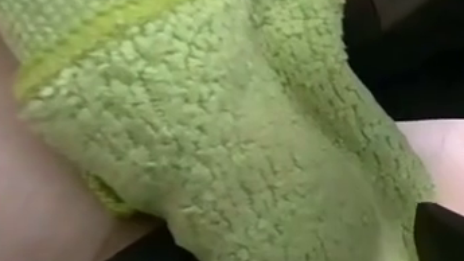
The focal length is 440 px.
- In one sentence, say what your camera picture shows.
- It shows a close-up of a textured light green cloth with a yellow-green edge, with pale surfaces and dark shapes around it.
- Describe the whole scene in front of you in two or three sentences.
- A light green, fluffy cloth with a brighter yellow-green edging fills most of the view, running from the top left down to the bottom right. Behind it are pale, slightly pinkish surfaces at the left and right. Dark shapes show at the upper right and along the bottom.
- How far must the arm move sideways so the gripper is aligned with the bunched towel seen at (237, 115)?
- Left 16 millimeters
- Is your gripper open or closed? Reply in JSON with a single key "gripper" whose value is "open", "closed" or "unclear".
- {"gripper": "unclear"}
